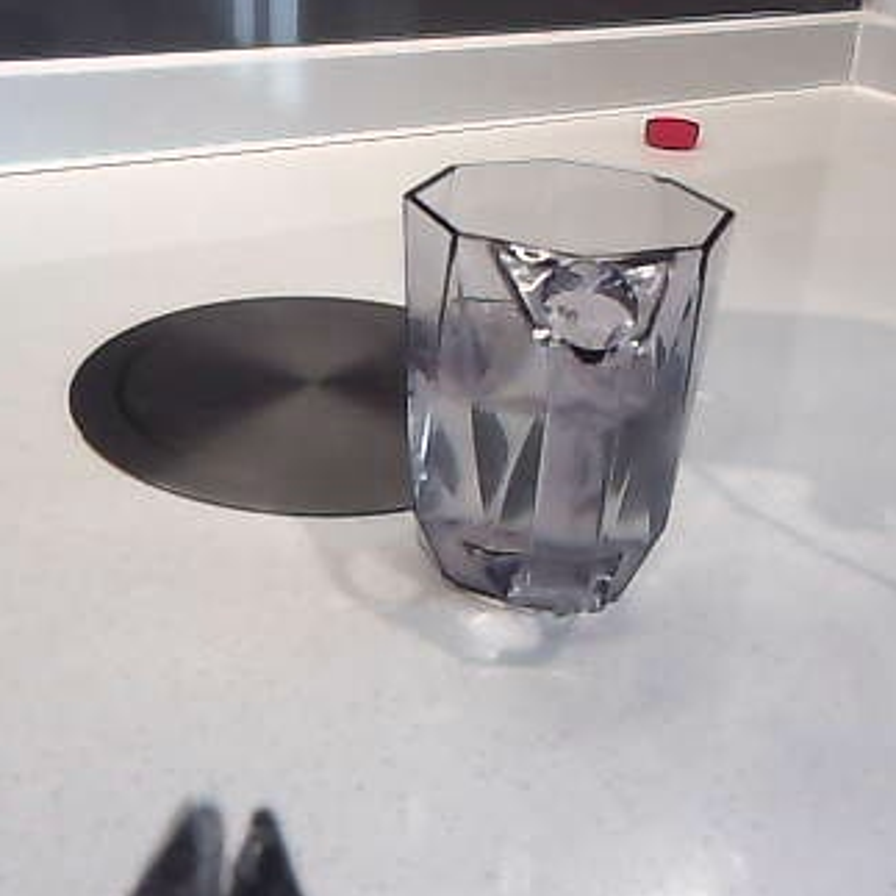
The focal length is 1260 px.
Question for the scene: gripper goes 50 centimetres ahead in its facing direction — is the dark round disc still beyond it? no
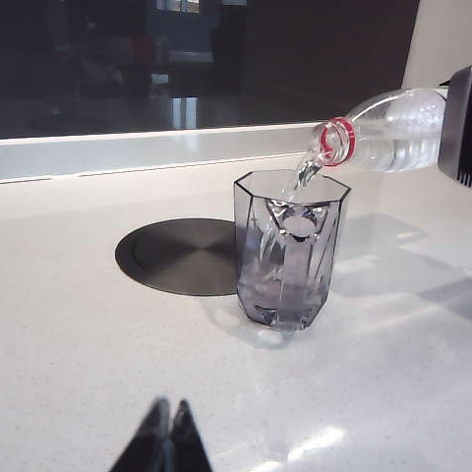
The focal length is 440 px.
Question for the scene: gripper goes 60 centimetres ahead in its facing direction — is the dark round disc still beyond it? no
